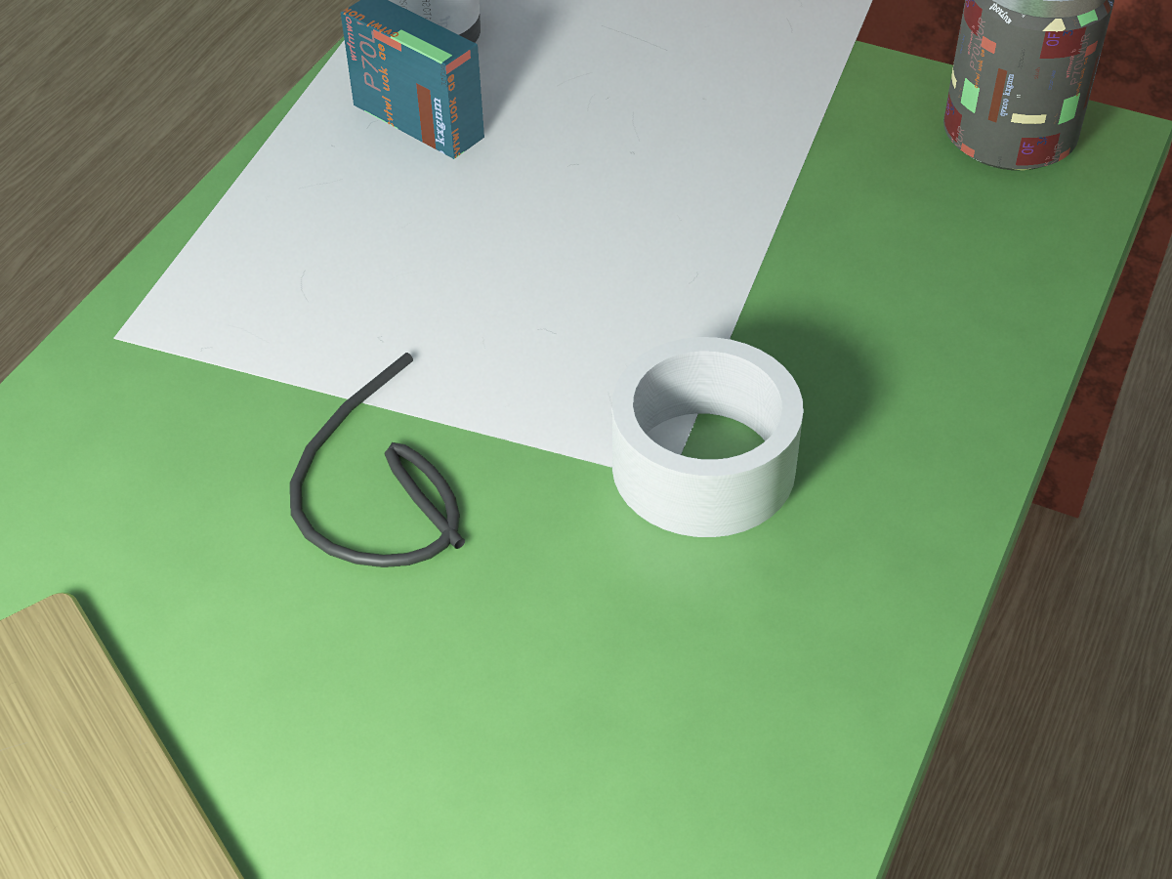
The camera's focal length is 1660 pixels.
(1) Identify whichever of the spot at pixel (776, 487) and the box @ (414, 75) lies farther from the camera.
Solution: The box @ (414, 75) is deeper.
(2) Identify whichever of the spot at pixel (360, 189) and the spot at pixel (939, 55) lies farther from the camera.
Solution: The spot at pixel (939, 55) is deeper.
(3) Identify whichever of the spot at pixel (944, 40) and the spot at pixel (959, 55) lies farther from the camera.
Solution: The spot at pixel (944, 40) is deeper.
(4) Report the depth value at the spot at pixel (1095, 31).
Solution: 97.2cm or so.
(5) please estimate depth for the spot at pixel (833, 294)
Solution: Approximately 97.0cm.
